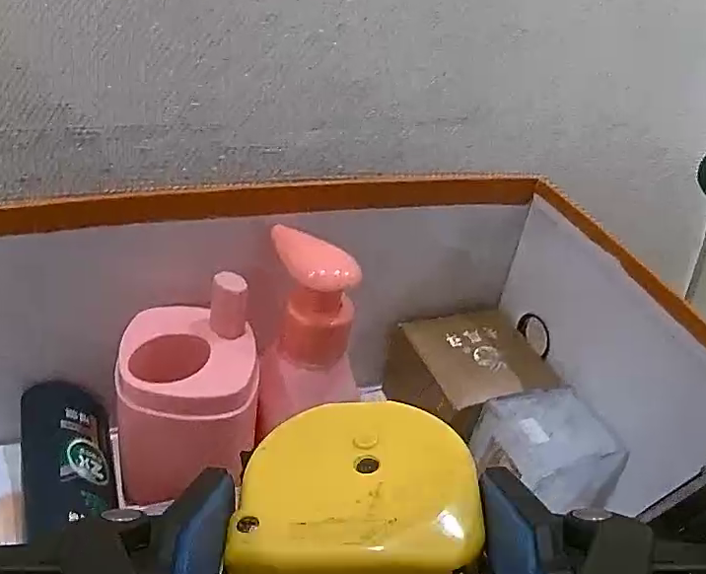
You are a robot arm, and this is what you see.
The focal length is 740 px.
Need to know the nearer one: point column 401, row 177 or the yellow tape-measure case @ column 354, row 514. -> the yellow tape-measure case @ column 354, row 514
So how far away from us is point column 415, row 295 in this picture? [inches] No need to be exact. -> 13 in
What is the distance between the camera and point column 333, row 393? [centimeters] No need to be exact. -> 27 cm
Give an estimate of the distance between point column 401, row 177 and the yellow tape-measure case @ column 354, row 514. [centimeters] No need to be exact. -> 18 cm
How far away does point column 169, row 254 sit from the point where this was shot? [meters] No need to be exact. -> 0.26 m
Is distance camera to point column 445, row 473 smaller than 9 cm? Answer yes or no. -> no
